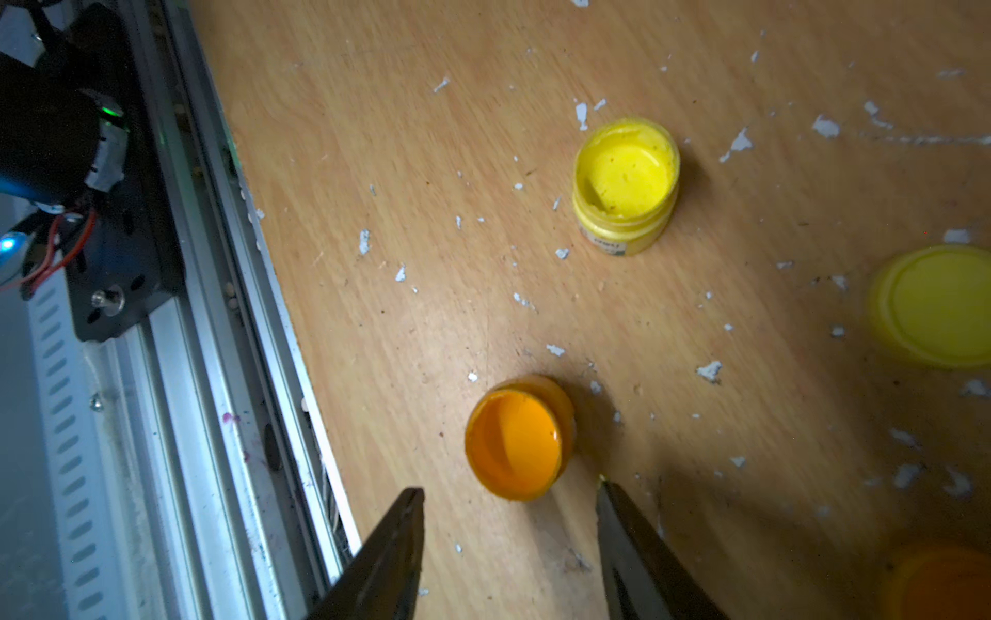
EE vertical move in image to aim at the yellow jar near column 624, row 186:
up
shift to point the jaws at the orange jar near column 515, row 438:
4mm right and 8mm up
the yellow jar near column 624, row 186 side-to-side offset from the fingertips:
37mm right
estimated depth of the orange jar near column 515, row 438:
105mm
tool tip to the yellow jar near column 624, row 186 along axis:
47mm
